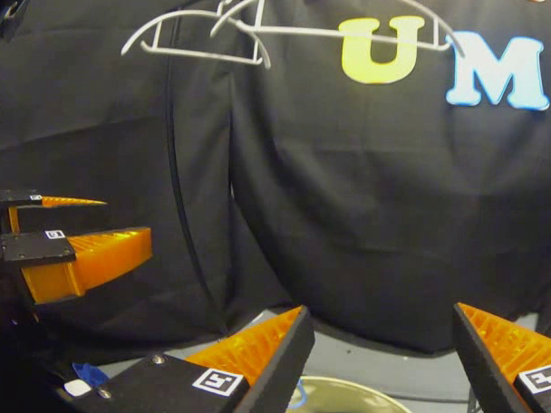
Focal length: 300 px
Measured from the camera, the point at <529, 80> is 56 cm away.
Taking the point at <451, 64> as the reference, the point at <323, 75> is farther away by 25 cm.
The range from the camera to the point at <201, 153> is 113 cm.
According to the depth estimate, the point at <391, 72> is 82 cm from the camera.
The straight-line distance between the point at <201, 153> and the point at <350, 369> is 112 cm.
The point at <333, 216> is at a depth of 102 cm.
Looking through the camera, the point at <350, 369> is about 98 cm away.
